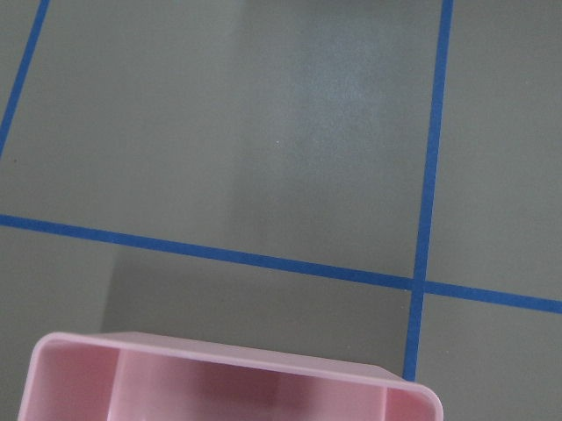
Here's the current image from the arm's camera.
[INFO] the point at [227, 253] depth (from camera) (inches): 14.0
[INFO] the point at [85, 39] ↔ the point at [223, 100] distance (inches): 6.2
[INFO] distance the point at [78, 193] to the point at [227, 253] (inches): 6.0
